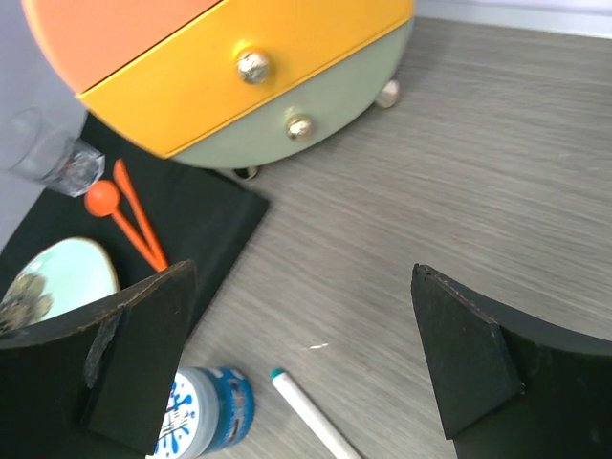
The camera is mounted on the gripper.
1. Can you tell me which way the gripper should slide sideways to avoid the round blue-patterned tin at pixel (211, 402)?
Right
2. Judging by the photo, are the gripper fingertips left of the drawer at pixel (182, 91) or right of it?
Right
3. To head to the round blue-patterned tin at pixel (211, 402), should the drawer at pixel (182, 91) move down or up in the image?
Down
4. Would the fingertips stop short of being level with the drawer at pixel (182, 91) if the gripper moved 5 inches the way it points?
Yes
